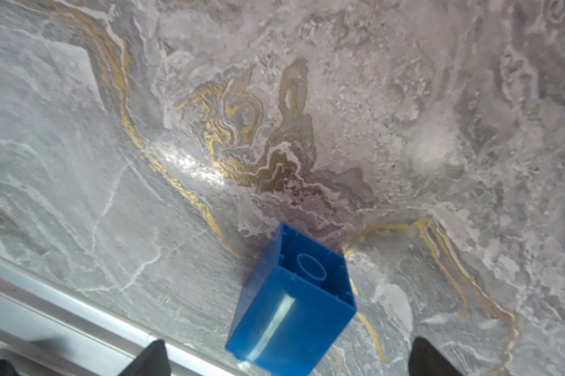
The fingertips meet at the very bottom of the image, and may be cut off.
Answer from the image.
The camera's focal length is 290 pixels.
gripper advance to level with the blue brick: 0.009 m
EE-frame vertical error the blue brick: 0.009 m up
